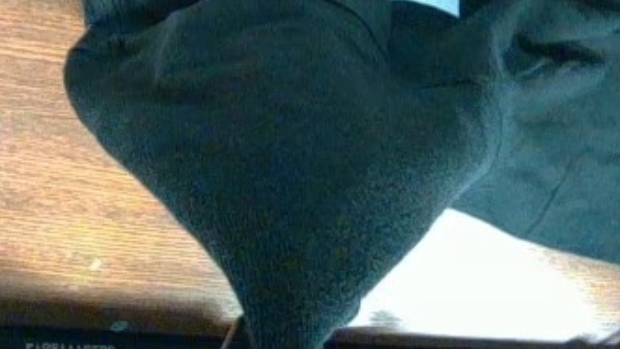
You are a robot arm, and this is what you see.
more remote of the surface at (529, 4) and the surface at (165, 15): the surface at (529, 4)
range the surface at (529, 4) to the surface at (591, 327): 0.243 meters
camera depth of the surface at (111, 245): 0.322 meters
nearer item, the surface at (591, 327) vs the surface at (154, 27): the surface at (154, 27)
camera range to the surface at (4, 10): 0.265 meters
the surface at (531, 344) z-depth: 0.434 meters
